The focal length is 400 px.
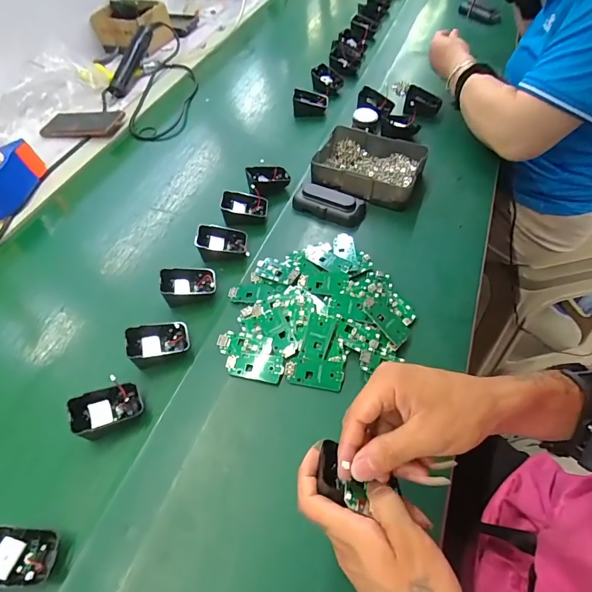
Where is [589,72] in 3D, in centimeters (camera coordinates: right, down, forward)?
(39.0, -29.7, 53.2)

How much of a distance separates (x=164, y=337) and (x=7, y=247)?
392 millimetres

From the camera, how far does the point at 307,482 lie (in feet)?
0.962

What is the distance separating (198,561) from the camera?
35.8 centimetres

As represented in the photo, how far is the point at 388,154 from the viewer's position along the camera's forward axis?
0.672 m

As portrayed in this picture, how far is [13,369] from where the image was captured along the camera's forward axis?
0.657 metres

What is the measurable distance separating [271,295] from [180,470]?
0.223 meters

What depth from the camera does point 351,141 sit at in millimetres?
682

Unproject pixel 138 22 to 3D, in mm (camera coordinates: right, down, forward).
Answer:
(-377, -656, 961)

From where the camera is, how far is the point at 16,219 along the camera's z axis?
2.215 ft

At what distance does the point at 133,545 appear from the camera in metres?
0.357

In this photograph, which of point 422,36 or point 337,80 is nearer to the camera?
point 337,80

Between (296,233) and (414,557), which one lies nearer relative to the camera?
(414,557)

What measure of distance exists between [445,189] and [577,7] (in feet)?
0.898

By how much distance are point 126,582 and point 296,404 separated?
0.705 feet

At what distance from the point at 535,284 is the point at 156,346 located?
767 mm

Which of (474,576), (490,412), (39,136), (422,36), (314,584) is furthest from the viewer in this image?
(422,36)

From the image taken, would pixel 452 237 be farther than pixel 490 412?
Yes

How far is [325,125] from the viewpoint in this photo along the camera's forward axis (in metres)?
0.828

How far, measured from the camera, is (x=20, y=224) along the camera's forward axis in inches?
26.77

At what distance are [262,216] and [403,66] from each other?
1.806 ft

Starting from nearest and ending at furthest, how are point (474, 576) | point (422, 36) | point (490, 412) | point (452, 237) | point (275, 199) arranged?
point (490, 412), point (474, 576), point (452, 237), point (275, 199), point (422, 36)

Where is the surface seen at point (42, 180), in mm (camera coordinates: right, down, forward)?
(-446, -202, 704)
